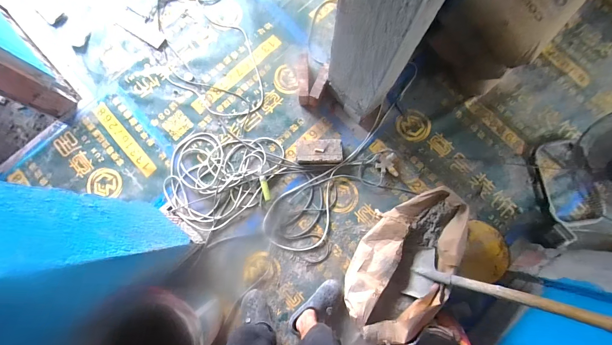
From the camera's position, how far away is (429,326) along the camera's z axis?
101.8cm

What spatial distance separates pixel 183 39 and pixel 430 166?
1374 mm

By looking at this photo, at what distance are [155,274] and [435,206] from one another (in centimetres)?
121.7

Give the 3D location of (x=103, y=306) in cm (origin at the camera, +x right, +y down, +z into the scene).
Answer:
(-85.4, 56.4, 121.5)

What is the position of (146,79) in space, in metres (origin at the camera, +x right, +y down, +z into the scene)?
(-0.792, -0.461, 1.431)

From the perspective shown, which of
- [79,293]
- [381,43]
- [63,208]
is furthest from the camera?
[79,293]

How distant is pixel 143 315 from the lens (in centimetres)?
126.7

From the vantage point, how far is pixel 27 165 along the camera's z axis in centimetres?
137.1

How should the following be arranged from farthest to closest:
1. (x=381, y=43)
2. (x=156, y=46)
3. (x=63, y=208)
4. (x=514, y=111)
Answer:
(x=156, y=46)
(x=514, y=111)
(x=381, y=43)
(x=63, y=208)

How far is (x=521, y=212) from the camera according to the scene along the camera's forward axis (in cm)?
126.3

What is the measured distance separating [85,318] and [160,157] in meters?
0.722

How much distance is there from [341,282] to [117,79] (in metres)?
1.469

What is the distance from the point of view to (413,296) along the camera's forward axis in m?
1.065

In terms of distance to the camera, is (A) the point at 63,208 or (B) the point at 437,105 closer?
(A) the point at 63,208

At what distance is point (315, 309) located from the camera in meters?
1.186

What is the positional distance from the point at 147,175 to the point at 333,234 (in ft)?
3.012

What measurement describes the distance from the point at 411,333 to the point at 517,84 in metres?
1.166

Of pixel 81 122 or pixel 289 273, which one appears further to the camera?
pixel 81 122

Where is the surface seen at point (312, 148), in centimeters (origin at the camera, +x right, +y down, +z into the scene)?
(2.8, -11.0, 131.4)

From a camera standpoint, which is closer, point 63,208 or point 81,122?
point 63,208

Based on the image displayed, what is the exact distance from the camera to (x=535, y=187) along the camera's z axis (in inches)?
49.98

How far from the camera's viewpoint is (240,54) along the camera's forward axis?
1466 mm

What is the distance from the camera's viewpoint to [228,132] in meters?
1.386
